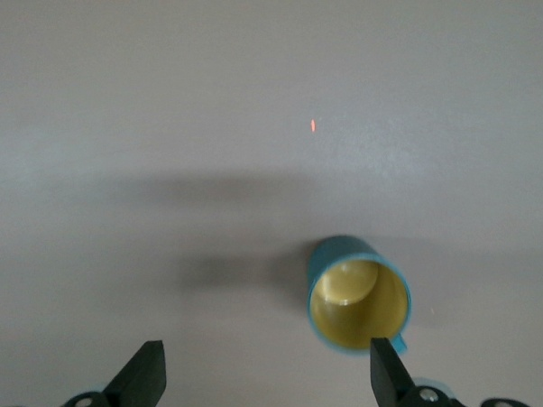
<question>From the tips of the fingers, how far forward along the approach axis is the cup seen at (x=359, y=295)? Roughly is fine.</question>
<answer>20 centimetres</answer>
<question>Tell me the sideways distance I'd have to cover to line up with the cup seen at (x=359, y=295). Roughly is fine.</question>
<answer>right: 9 centimetres</answer>
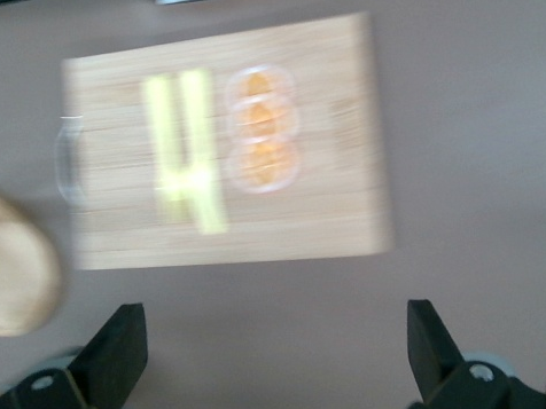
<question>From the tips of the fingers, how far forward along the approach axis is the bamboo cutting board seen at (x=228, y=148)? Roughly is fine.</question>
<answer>30 centimetres</answer>
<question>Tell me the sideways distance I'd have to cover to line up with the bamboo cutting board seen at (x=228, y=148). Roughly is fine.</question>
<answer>left: 7 centimetres</answer>
